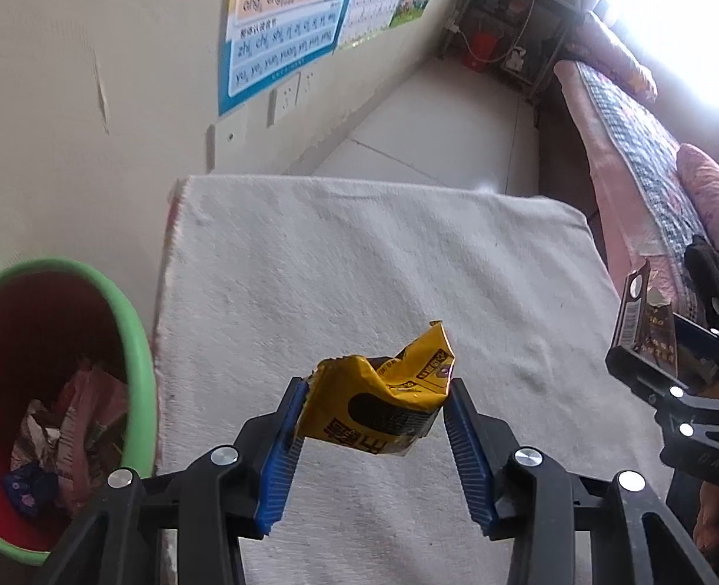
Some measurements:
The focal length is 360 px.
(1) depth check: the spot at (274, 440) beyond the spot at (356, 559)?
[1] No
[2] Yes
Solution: [1] No
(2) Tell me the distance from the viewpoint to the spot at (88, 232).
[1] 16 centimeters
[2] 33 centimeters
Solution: [2] 33 centimeters
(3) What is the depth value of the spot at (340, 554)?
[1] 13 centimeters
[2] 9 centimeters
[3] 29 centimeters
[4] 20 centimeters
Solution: [4] 20 centimeters
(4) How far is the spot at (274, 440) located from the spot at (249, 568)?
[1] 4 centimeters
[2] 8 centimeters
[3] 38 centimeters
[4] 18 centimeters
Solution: [4] 18 centimeters
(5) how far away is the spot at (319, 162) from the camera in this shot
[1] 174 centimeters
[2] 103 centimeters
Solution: [2] 103 centimeters
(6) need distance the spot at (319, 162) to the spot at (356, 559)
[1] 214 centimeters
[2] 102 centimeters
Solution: [2] 102 centimeters
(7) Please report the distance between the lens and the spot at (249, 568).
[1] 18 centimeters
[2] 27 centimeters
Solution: [1] 18 centimeters
